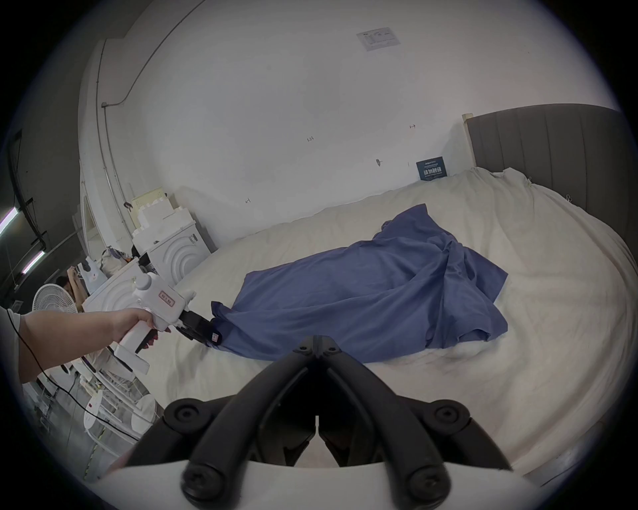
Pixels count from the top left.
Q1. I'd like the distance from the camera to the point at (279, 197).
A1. Estimated at 1271 mm.

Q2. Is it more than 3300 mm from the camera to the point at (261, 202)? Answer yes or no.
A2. No.

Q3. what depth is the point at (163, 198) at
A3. About 1237 mm.

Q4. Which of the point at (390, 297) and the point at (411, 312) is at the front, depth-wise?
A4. Looks like the point at (411, 312).

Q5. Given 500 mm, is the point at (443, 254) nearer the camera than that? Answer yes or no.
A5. Yes.

